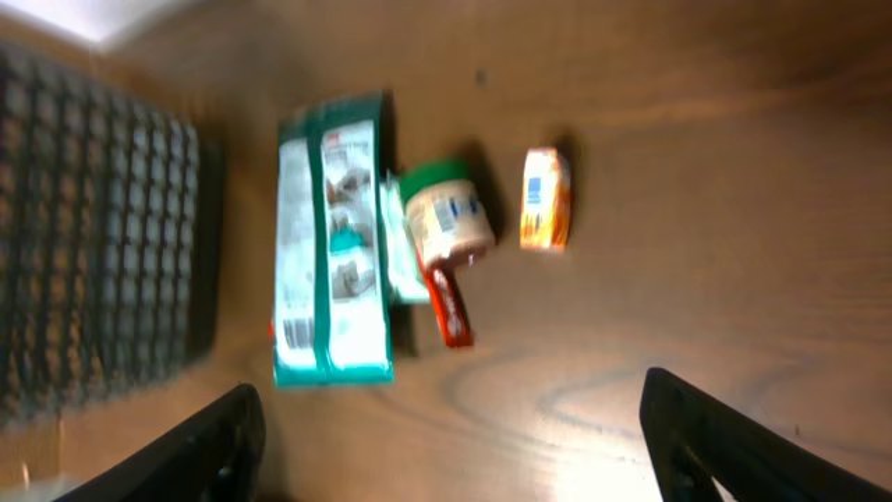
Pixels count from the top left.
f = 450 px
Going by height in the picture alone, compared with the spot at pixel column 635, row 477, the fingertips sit higher.
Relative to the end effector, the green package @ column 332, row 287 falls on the left.
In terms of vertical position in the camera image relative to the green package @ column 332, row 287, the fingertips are further down.
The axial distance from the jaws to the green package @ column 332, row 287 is 32 centimetres.
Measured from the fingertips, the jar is 27 centimetres away.
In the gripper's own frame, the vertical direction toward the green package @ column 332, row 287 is down.
